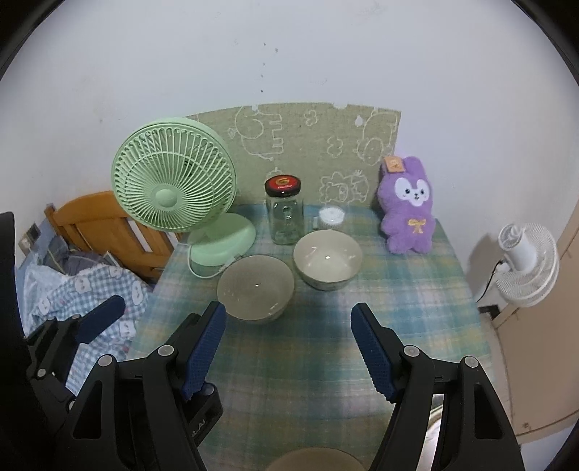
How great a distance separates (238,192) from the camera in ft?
1.883

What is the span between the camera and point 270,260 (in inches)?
15.03

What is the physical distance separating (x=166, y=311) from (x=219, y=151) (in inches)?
12.59

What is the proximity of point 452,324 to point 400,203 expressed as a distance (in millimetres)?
271

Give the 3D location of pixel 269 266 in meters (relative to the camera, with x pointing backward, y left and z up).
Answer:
(-0.382, 0.032, -0.031)

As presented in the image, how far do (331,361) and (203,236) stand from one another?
38.9 centimetres

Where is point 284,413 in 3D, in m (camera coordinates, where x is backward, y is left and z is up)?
(-0.259, 0.006, -0.240)

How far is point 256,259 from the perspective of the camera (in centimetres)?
38.5

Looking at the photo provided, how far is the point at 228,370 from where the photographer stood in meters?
0.311

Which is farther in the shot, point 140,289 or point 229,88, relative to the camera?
point 140,289

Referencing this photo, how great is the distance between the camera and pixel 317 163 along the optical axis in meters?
0.496

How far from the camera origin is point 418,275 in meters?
0.413

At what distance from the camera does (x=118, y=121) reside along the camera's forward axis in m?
0.401

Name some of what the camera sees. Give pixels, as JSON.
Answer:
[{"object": "white floor fan", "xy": [525, 268]}]

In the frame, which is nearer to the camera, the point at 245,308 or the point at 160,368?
the point at 160,368

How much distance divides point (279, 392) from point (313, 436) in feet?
0.282

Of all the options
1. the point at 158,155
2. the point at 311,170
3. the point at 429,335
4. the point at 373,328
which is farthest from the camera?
the point at 311,170

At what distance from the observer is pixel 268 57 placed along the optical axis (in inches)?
12.73
